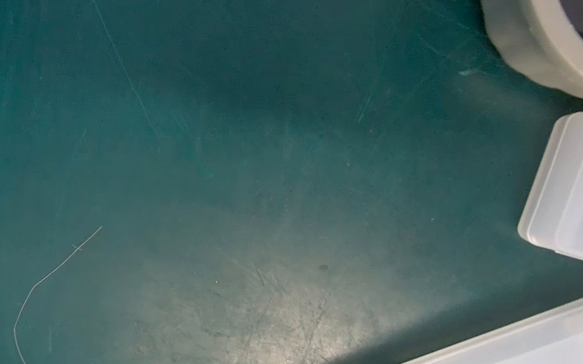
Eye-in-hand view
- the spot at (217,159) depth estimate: 0.205m
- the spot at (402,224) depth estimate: 0.220m
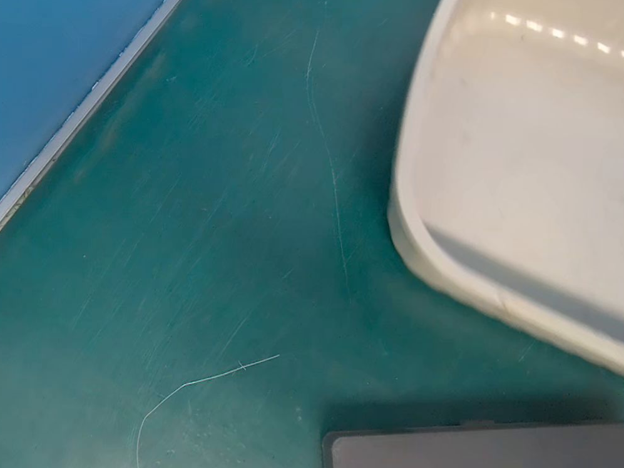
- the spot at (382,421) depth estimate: 0.270m
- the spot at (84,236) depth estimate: 0.262m
